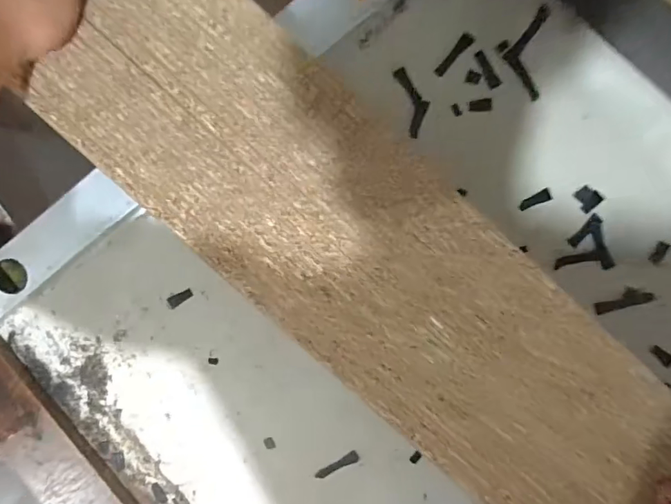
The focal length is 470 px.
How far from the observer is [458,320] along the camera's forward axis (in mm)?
340

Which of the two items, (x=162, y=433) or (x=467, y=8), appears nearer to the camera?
(x=467, y=8)

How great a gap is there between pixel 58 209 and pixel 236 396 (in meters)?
0.238

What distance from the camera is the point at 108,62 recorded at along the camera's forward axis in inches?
12.70

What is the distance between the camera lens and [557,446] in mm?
347

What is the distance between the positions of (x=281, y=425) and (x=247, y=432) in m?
0.034

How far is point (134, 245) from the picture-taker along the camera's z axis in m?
0.442

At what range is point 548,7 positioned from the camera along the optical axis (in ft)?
1.326

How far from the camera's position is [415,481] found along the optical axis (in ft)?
1.498

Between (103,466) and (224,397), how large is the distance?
0.474ft

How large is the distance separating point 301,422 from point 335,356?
0.149 m

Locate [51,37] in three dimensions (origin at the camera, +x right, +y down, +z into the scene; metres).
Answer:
(-0.183, -0.138, 0.300)

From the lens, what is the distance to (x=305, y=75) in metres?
0.320

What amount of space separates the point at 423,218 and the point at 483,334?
0.096 meters

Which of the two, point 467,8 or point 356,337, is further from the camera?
point 467,8

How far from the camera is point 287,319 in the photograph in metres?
0.343

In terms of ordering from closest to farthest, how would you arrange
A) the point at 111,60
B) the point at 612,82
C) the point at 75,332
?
the point at 111,60
the point at 612,82
the point at 75,332

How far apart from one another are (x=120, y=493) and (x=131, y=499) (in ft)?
0.042

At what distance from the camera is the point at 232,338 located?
447mm

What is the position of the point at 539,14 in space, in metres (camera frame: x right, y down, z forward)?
(0.177, -0.206, 0.406)

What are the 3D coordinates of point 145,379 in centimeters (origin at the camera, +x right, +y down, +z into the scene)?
(-18.6, 12.5, 45.8)

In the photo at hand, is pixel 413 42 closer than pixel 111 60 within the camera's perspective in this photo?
No

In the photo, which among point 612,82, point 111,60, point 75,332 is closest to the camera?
point 111,60
